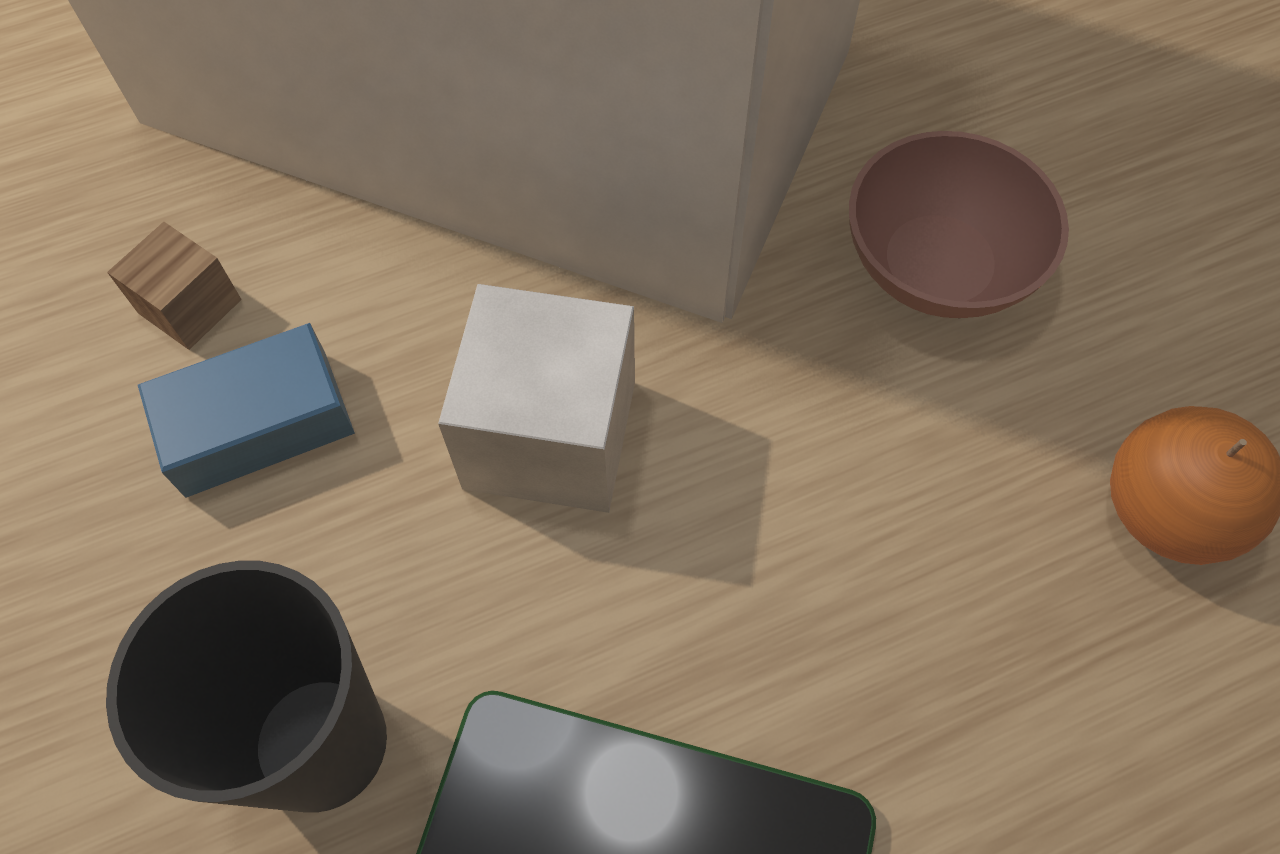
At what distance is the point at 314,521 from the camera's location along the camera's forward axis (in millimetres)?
459

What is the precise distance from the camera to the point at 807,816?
0.40 metres

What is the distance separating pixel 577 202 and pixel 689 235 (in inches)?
1.95

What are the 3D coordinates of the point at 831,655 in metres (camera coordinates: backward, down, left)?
(-0.433, 0.088, -0.074)

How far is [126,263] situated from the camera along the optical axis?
476 millimetres

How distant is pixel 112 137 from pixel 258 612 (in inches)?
11.88

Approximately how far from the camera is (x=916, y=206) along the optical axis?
520 mm

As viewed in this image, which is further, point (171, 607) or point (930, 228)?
point (930, 228)

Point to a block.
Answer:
(244, 410)

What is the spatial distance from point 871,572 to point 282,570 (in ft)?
0.75

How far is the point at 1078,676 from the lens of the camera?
42.9cm

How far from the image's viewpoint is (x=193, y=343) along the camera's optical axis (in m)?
0.49

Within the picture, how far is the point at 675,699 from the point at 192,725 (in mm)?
170

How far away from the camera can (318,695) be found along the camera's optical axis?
0.42 metres

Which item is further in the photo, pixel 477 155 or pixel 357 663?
pixel 477 155

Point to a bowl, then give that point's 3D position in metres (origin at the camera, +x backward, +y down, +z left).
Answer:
(956, 223), at (-0.519, -0.094, -0.146)

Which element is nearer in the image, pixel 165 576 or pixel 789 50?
pixel 789 50

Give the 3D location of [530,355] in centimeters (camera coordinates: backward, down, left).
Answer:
(-42.2, -2.7, 4.1)

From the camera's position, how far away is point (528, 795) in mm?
403
